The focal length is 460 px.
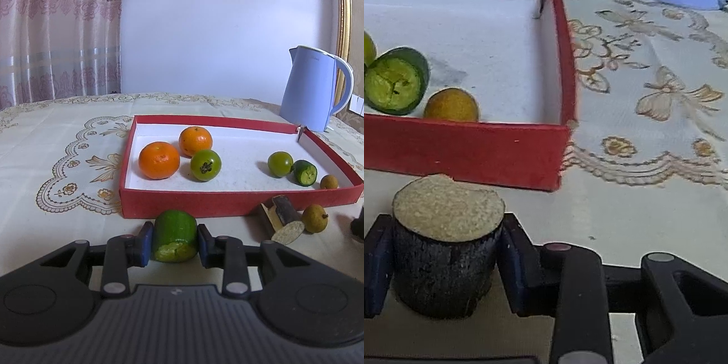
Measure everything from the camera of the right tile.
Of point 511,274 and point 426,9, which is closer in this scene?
point 511,274

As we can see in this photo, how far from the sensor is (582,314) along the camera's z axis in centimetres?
7.7

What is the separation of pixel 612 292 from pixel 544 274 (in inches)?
0.61

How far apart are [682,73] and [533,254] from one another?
251 mm

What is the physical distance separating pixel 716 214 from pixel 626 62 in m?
0.14

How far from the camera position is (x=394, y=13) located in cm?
31.4

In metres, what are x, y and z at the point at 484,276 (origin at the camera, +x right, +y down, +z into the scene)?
(-0.017, 0.027, 0.132)

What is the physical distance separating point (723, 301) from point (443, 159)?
137mm

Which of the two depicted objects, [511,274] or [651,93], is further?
[651,93]

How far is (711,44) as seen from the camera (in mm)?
375

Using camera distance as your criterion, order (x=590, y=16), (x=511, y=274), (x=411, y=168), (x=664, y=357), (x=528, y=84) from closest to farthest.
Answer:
(x=664, y=357)
(x=511, y=274)
(x=411, y=168)
(x=528, y=84)
(x=590, y=16)

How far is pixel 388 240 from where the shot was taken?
0.12m

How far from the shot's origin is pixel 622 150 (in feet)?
0.79

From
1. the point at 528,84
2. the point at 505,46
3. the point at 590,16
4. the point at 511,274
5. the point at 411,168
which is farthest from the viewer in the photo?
the point at 590,16

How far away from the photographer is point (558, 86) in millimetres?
243

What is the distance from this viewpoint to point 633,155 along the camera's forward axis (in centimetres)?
24.0

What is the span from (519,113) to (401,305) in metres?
0.13

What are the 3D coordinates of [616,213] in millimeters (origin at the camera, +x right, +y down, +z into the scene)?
(31, 14, 206)

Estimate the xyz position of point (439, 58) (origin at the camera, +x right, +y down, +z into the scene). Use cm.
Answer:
(-6.5, -7.6, 27.8)

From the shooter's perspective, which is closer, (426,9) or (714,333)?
(714,333)

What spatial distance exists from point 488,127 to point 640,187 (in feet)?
0.27

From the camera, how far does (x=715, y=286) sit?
0.278ft

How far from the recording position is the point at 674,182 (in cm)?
22.9
